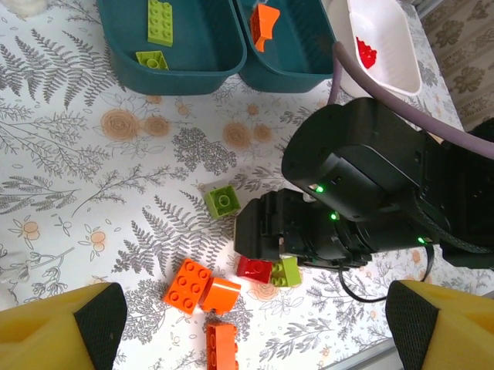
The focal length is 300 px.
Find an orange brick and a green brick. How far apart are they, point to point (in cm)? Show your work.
Orange brick: pixel (184, 293), depth: about 30.1 cm
Green brick: pixel (221, 200), depth: about 35.6 cm
Difference in the image plane: about 9.6 cm
Depth difference = 35.6 - 30.1 = 5.5 cm
Straight-line distance = sqrt(difference in the image plane^2 + depth difference^2) = sqrt(9.6^2 + 5.5^2) = 11.1 cm
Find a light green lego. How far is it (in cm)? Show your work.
Pixel: (160, 15)
Opposite edges: (148, 23), (172, 23)
Apparent size = 172 - 148 = 24 px
Real size: about 3.1 cm
Distance from the camera = focal length * real size / apparent size = 300 * 3.1 / 24 = 38.8 cm
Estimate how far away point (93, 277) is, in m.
0.287
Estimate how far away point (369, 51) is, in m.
0.577
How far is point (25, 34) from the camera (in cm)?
32.7
